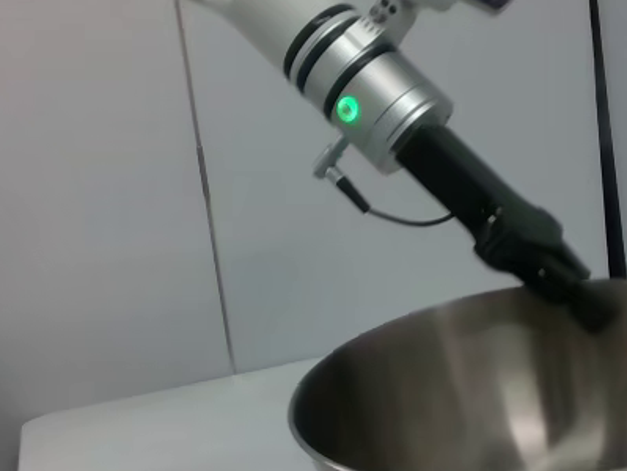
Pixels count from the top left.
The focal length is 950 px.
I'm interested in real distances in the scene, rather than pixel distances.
distance the spot at (80, 94) to the spot at (217, 58)	4.6 inches
the spot at (80, 426) distance from lens	31.2 inches
3D dist the spot at (44, 467) to the spot at (71, 280)	6.9 inches
direct distance the spot at (300, 175)–the spot at (164, 339)	7.5 inches
farther of the spot at (44, 467) and the spot at (71, 280)	The spot at (71, 280)
the spot at (164, 339) camera range	33.6 inches
